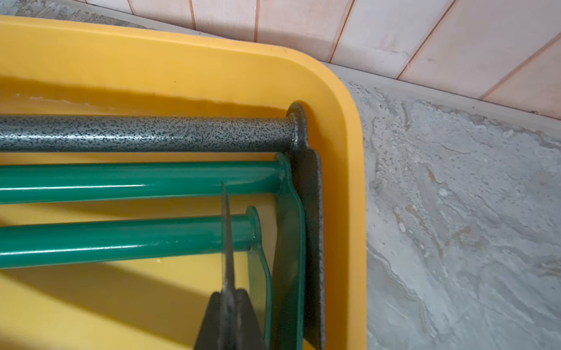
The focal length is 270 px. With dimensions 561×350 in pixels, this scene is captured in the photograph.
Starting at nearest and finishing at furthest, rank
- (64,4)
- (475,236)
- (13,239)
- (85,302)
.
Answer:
(13,239) → (85,302) → (475,236) → (64,4)

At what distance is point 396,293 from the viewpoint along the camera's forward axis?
0.20 metres

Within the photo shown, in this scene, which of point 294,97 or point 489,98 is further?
point 489,98

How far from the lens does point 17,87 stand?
0.590ft

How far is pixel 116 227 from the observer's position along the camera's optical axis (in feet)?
0.46

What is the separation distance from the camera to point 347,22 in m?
0.24

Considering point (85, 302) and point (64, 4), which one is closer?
point (85, 302)

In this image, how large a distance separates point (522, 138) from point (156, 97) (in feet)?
0.93

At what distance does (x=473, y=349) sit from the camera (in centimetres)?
19.5

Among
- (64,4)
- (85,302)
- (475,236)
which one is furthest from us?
(64,4)

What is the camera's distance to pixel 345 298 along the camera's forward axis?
0.399ft

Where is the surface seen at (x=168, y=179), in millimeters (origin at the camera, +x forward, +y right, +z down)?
(154, -68, 3)

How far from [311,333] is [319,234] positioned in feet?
0.13

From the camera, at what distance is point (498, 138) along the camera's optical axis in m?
0.24

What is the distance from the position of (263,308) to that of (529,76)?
0.865 feet

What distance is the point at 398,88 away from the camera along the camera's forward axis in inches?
9.68

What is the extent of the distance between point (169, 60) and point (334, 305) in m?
0.16

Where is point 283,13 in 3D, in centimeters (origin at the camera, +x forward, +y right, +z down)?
(24.4, 0.1, -14.1)

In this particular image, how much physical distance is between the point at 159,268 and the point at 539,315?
24.1 centimetres

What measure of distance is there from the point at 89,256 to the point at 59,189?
0.133 ft

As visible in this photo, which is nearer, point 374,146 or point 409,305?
point 409,305

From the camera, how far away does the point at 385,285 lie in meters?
0.20

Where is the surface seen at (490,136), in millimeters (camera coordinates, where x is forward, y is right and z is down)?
(241, 159, -30)
